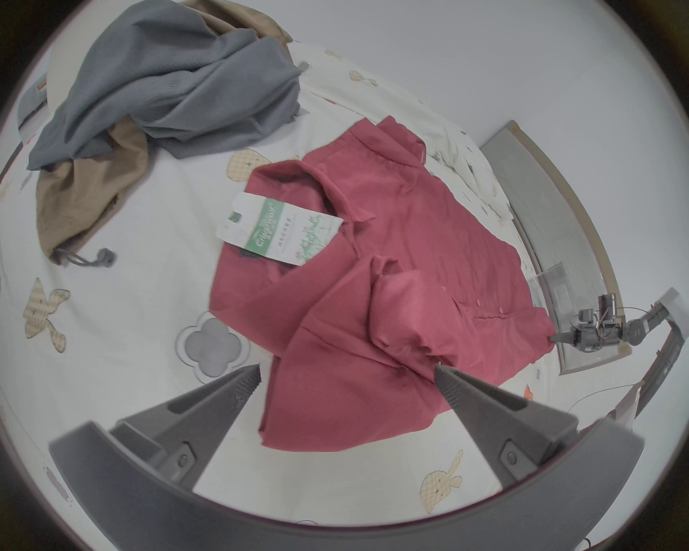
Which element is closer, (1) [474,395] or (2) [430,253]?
(1) [474,395]

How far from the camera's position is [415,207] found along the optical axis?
267 mm

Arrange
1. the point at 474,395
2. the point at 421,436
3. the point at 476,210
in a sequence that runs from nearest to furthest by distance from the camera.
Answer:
the point at 474,395 < the point at 421,436 < the point at 476,210

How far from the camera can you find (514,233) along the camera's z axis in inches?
26.52

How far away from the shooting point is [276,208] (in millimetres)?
139

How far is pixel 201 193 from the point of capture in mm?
131

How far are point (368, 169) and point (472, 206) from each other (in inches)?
15.12

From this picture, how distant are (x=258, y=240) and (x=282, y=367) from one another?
90 millimetres

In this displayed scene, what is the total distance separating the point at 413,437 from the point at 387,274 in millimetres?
153

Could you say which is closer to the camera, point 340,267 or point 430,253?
point 340,267

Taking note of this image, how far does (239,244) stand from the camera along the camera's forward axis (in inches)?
4.85

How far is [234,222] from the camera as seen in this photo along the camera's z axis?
0.128 metres

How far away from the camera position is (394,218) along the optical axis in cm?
22.9

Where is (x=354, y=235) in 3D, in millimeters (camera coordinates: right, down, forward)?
(9, -40, 180)

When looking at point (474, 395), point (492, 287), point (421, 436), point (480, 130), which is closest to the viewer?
point (474, 395)

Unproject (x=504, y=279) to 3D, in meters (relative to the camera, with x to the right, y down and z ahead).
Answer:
(0.369, 0.009, 0.346)

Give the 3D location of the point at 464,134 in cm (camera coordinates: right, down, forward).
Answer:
(64.9, -76.6, 74.2)

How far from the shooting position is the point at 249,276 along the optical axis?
0.119 meters

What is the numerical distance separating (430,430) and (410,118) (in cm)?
65.2

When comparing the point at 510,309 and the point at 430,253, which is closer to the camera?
the point at 430,253

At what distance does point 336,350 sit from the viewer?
0.350 feet

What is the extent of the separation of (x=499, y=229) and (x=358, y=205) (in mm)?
622
